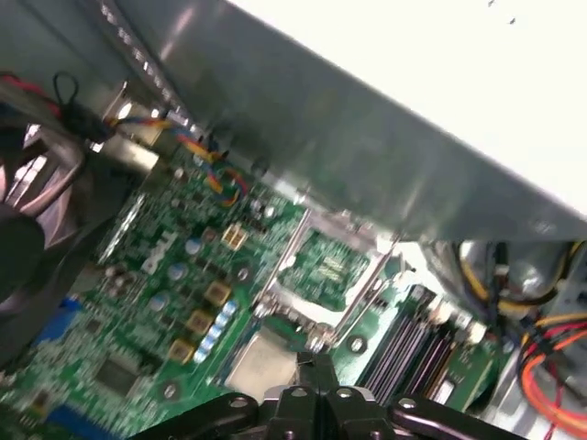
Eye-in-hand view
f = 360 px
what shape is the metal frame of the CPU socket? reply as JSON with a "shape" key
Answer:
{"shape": "rectangular"}
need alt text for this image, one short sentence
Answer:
Open computer case with a green Dell motherboard, seen from a gripper's wrist camera.
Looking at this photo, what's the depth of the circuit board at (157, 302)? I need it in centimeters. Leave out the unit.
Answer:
20
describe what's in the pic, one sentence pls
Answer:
A black gripper points into an open metal computer case holding a green motherboard with memory modules, a fan on the left and bundles of coloured cables on the right.
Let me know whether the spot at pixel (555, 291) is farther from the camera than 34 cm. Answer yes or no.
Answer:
No.
